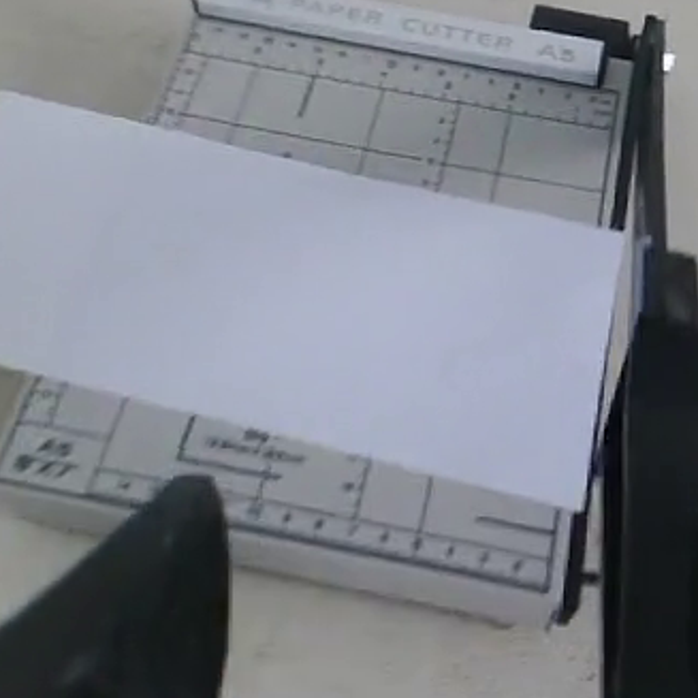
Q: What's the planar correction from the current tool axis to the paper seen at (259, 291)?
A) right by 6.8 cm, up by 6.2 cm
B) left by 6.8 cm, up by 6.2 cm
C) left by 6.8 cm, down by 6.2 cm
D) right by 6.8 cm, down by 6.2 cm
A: C
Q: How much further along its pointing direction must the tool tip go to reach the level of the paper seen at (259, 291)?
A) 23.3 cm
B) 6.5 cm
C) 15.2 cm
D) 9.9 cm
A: A
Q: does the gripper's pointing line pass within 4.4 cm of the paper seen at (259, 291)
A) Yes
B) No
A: B
